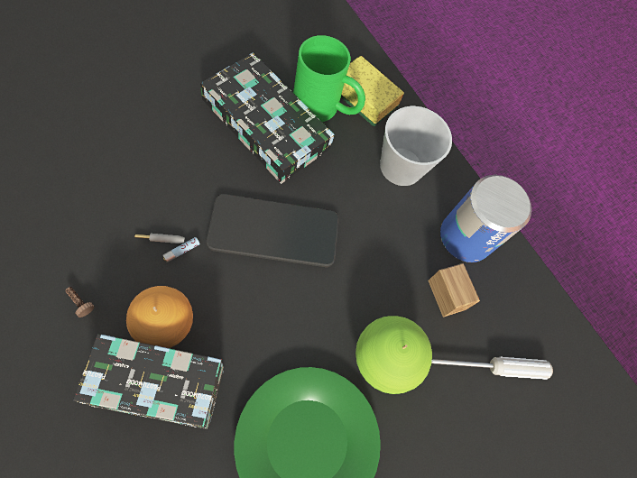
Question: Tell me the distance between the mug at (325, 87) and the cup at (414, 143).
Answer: About 0.150 m.

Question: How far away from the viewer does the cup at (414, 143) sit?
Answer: About 0.712 m.

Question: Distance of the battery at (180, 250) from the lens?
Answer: About 0.621 m.

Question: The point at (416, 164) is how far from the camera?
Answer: About 0.629 m.

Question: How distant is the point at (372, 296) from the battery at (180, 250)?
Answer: About 0.238 m.

